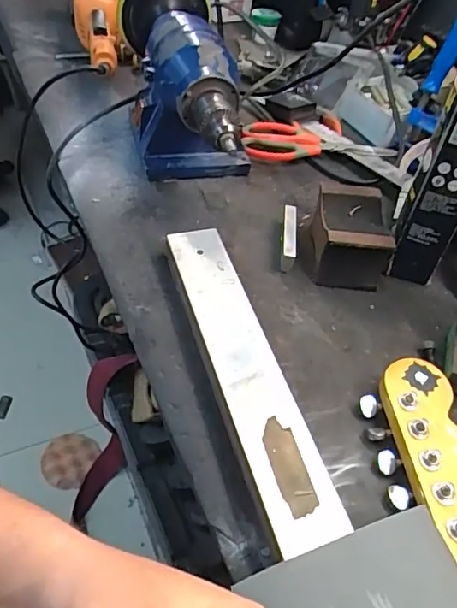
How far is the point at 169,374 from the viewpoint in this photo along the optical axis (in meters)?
0.437

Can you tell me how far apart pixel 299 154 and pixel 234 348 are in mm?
338

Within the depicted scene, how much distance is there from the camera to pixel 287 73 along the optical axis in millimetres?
798

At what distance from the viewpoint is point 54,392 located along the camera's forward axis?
1367mm

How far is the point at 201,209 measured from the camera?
1.905ft

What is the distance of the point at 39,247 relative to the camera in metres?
1.571

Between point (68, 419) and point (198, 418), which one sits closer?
point (198, 418)

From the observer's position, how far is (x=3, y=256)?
154.0 cm

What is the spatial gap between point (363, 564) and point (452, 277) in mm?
337

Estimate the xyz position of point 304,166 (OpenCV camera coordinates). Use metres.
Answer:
(0.096, -0.175, 0.665)

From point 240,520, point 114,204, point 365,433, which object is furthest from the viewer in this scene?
point 114,204

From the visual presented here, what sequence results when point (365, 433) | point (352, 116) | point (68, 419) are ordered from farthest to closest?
point (68, 419)
point (352, 116)
point (365, 433)

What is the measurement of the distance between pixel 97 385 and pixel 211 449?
52.1 cm

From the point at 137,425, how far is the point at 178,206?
0.365 m

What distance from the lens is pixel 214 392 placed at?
0.415m

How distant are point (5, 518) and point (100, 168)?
44.3 cm

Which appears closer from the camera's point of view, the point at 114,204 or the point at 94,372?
the point at 114,204

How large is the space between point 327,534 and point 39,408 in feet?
3.875

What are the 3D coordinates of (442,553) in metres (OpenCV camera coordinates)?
(0.134, 0.157, 0.332)

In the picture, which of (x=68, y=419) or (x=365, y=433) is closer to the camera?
(x=365, y=433)

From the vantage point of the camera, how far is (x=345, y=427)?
16.45 inches

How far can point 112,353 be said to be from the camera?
2.917 ft

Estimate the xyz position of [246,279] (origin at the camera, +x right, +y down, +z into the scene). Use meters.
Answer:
(0.017, -0.025, 0.523)
